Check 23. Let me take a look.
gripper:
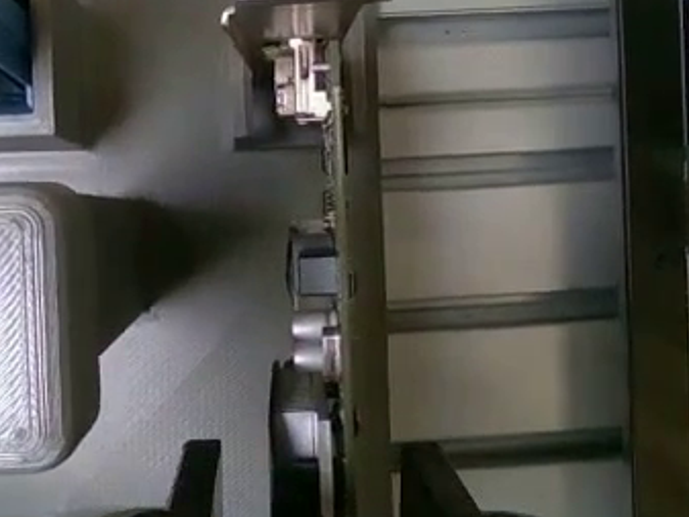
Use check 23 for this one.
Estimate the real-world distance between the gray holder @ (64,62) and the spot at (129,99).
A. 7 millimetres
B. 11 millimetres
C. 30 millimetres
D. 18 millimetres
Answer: C.
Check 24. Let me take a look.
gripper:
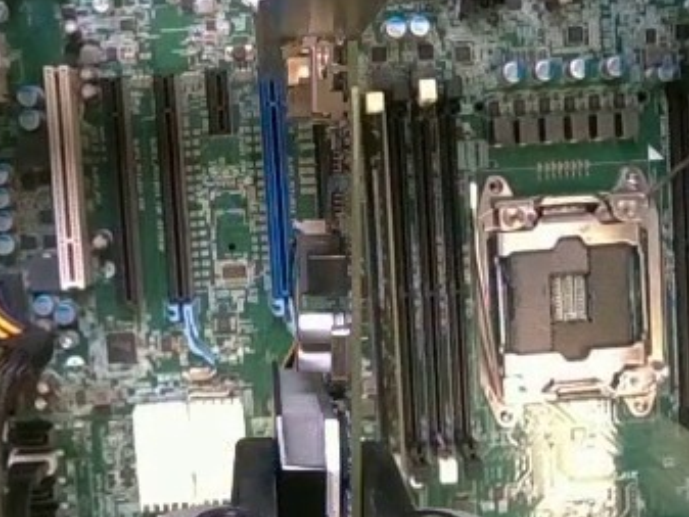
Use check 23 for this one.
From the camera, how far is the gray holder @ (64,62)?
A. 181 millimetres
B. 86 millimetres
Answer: A.
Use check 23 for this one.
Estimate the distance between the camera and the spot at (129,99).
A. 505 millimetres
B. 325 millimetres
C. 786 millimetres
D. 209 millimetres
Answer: D.
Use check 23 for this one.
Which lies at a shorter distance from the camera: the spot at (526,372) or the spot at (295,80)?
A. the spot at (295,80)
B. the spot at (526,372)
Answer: A.
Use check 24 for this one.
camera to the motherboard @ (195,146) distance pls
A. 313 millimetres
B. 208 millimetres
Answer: A.
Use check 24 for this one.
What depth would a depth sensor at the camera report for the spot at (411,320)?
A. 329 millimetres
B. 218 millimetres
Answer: A.
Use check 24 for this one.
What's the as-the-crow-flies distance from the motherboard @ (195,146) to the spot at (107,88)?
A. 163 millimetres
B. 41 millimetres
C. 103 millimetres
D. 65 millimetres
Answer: B.
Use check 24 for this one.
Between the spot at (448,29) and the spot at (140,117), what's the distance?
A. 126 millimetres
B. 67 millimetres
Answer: A.
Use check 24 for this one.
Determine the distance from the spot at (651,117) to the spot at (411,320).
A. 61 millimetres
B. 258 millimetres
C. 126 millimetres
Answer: C.
